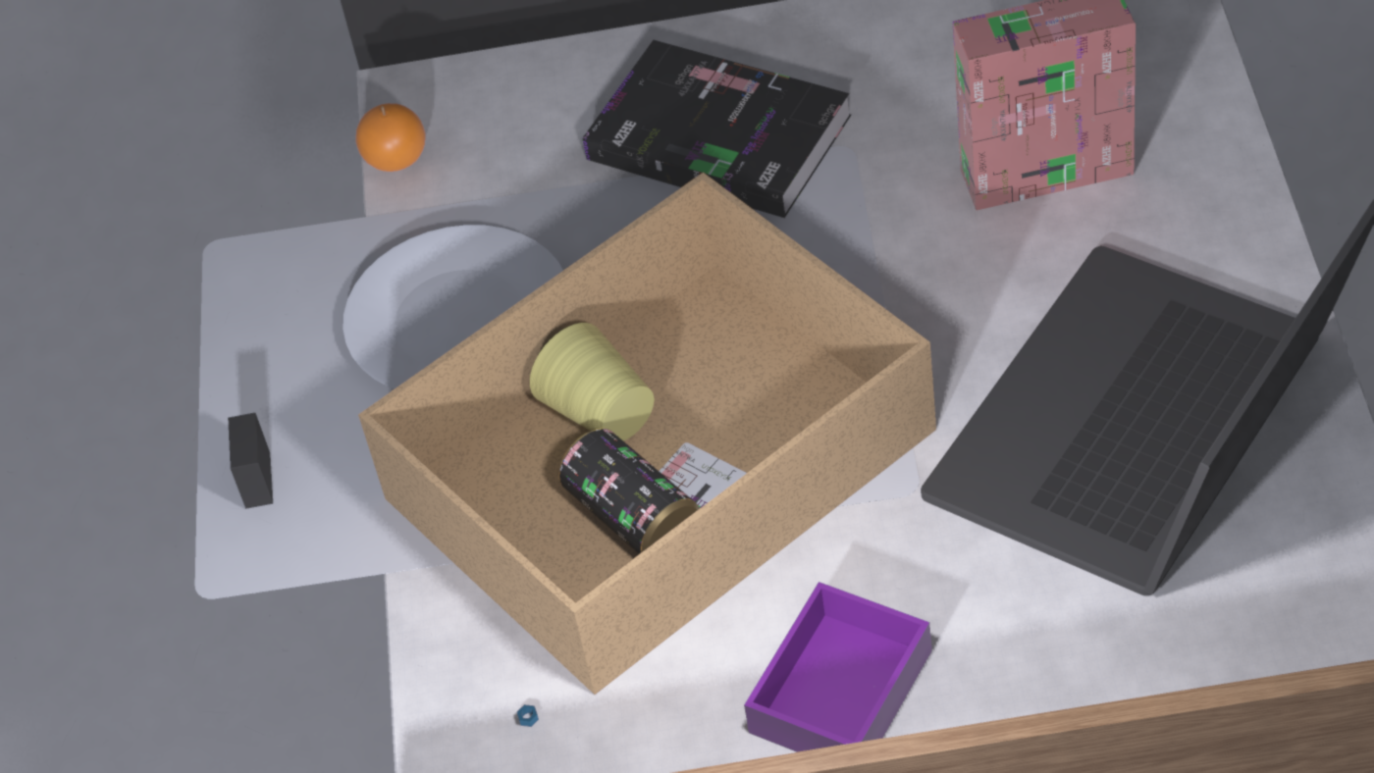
Operator: Guess how far the cup is from the lens. (Unit: metres)
Robot: 2.47 m.
Operator: How far are the tray at x=838, y=673 and the box at x=250, y=460 from each other? (Unit: metres)
Robot: 0.56 m.
Operator: Check the length of the cup. (Unit: metres)
Robot: 0.11 m.
Operator: Would you mind estimating how wide the cup is? (Unit: metres)
Robot: 0.07 m.
Operator: distance from camera to the tray? (Unit: metres)
Robot: 2.33 m.
